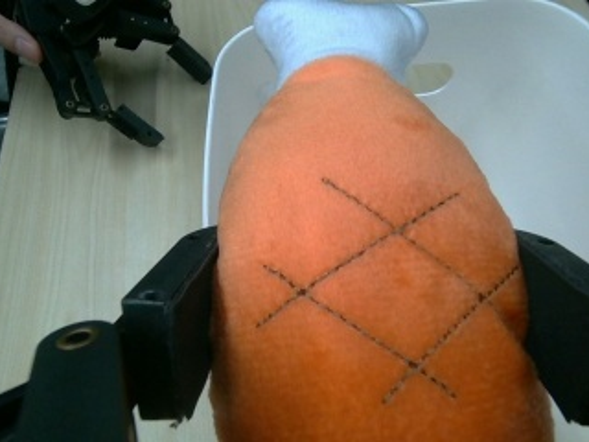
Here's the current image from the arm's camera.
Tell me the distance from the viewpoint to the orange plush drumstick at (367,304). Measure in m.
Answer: 0.068 m
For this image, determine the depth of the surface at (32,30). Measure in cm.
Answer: 29.2 cm
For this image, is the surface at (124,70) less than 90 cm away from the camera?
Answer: yes
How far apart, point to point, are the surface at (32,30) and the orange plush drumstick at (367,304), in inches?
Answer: 13.1 in
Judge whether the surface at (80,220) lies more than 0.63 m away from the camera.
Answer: no
